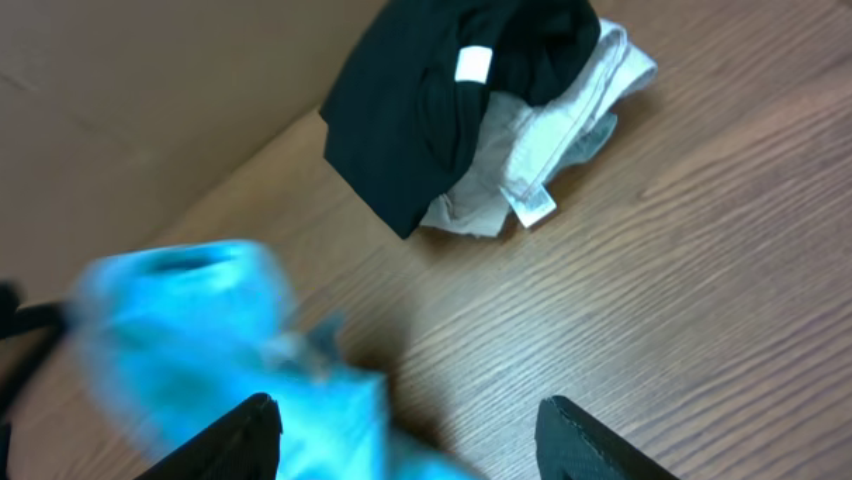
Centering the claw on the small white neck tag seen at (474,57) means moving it 5.2 cm right and 6.2 cm up.
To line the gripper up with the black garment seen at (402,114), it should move 0.6 cm left and 1.4 cm up.
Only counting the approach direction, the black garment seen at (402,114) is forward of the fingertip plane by 34.4 cm.
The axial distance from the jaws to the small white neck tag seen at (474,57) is 32.2 cm.
